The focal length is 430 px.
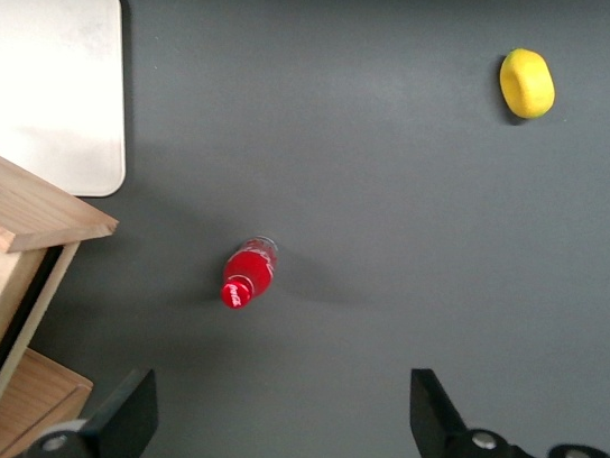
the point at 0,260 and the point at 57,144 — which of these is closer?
the point at 0,260

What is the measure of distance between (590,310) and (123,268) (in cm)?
64.9

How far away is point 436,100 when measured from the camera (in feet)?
1.834

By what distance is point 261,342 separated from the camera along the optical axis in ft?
1.979

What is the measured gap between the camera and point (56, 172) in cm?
57.4

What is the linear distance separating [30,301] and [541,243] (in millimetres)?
594

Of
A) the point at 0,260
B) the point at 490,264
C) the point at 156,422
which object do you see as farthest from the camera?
the point at 490,264

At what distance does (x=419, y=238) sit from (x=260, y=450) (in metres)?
0.382

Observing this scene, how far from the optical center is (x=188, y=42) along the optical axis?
0.551 metres

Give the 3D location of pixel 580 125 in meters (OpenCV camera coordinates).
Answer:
(0.362, -0.136, 0.562)

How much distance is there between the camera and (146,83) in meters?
0.559

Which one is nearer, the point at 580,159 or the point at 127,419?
the point at 127,419

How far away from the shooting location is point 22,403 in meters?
0.520

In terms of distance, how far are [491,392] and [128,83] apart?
0.653 m

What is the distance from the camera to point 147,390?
0.441ft

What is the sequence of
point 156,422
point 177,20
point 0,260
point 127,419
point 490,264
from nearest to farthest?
point 127,419, point 156,422, point 0,260, point 177,20, point 490,264

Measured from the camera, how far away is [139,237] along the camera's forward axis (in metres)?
0.586

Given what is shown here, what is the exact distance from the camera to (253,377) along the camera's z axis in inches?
24.03

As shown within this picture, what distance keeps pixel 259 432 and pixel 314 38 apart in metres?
0.547

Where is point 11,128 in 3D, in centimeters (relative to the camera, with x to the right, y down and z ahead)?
(-38.8, -13.3, 56.7)

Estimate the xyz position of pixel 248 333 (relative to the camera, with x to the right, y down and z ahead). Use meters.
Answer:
(-0.079, 0.146, 0.602)

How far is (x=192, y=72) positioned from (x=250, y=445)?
0.525m
